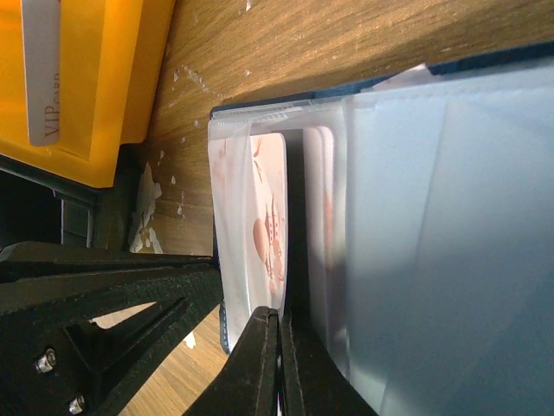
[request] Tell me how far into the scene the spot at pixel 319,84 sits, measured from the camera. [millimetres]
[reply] 94
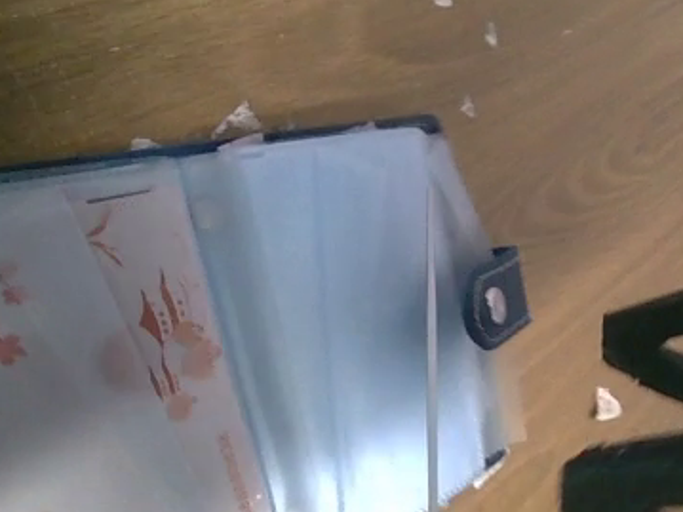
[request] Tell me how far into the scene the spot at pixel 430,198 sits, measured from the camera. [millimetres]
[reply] 198
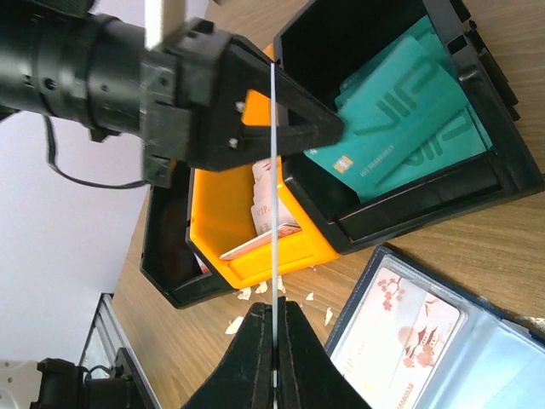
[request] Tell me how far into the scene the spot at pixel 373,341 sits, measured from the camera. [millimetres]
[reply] 211
